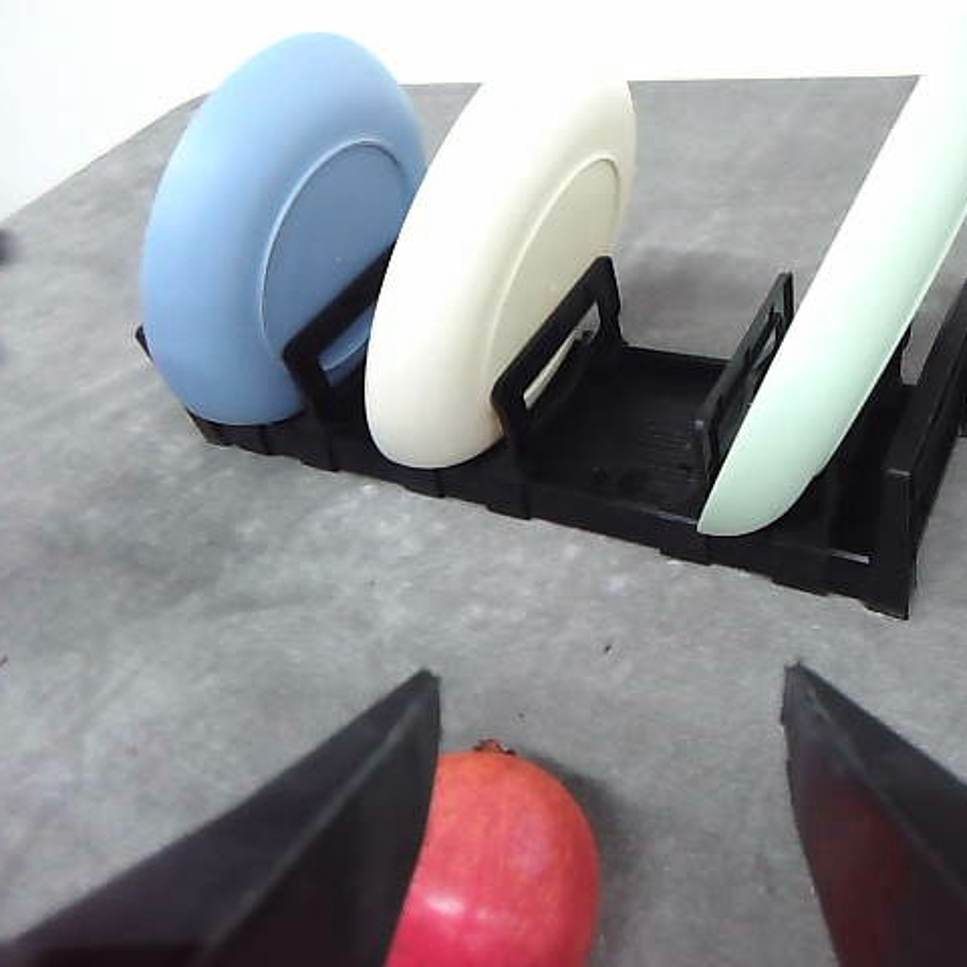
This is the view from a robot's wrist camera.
In the real world, the longest dimension of the blue plate at (297, 166) is about 17.9 cm.
From the lens, the blue plate at (297, 166) is about 39.2 cm away.
